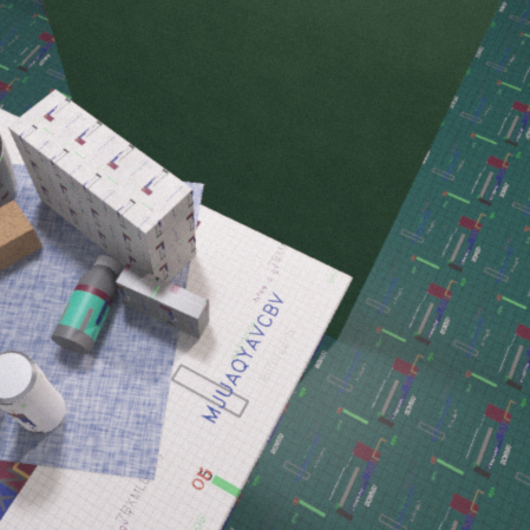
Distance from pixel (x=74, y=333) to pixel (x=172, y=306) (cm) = 11.6 cm
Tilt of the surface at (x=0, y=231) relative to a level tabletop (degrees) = 0 degrees
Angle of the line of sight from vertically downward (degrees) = 28 degrees
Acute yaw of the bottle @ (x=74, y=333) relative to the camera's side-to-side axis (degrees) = 73 degrees
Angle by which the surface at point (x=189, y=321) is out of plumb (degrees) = 1 degree
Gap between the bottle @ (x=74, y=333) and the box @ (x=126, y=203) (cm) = 0.8 cm
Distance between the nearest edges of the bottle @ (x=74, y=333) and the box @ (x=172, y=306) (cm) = 0.7 cm
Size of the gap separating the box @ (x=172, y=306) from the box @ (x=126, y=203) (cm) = 0.5 cm
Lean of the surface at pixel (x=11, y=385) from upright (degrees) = 90 degrees
